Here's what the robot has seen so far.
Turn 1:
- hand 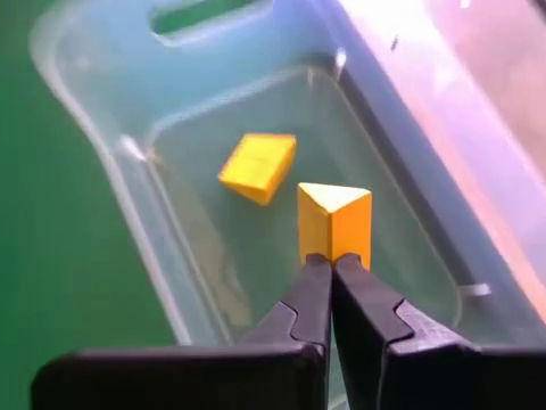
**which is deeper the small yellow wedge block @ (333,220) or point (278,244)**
Point (278,244)

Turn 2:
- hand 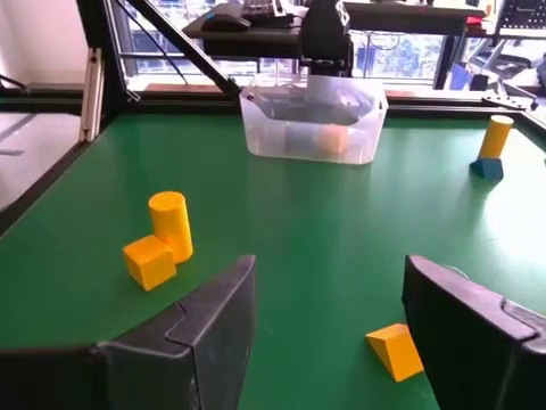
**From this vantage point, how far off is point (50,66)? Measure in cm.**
About 307.5 cm

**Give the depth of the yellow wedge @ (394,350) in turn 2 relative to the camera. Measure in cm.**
About 24.9 cm

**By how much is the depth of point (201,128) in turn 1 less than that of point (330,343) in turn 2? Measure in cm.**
6.5 cm

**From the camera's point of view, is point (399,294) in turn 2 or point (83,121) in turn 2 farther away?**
Point (83,121) in turn 2

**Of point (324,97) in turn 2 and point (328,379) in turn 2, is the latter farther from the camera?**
Nope

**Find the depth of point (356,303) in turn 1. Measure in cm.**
About 7.3 cm

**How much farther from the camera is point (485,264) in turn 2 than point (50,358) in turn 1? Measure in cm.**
16.4 cm

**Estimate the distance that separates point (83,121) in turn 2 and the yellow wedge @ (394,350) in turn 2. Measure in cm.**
About 53.7 cm

